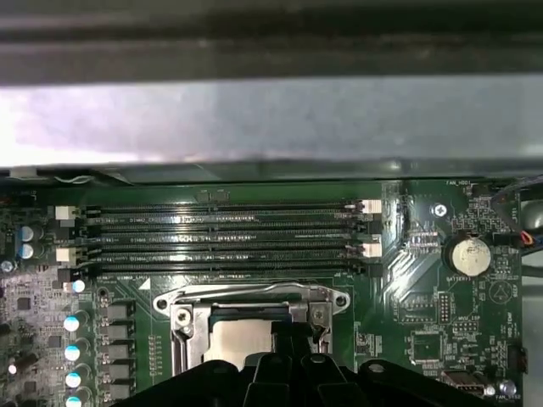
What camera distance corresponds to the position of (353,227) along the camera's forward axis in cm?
17.1

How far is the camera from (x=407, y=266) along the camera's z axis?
0.178m

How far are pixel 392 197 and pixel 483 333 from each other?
3.46 inches

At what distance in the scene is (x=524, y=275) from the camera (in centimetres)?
19.2

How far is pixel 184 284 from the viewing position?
17.8cm

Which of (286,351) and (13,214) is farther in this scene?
(13,214)

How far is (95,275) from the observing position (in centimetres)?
17.8

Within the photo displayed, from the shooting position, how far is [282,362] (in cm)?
11.2

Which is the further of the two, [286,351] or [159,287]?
[159,287]

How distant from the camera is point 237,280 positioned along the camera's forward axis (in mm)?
177

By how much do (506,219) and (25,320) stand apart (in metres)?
0.261

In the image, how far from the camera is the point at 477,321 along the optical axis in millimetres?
178

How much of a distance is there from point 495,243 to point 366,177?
78 millimetres

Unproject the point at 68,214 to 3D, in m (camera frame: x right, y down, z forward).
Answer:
(-0.098, 0.003, 0.161)

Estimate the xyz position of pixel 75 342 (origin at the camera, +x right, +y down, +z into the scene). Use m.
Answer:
(-0.103, 0.071, 0.175)

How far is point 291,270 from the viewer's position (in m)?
0.177

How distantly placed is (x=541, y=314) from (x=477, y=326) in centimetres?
4.8

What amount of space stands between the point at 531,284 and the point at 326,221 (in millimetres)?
130

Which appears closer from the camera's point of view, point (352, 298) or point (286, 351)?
point (286, 351)

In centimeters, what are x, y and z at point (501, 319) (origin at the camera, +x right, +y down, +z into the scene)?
(12.3, 6.0, 17.8)

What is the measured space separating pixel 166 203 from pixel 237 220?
0.127ft
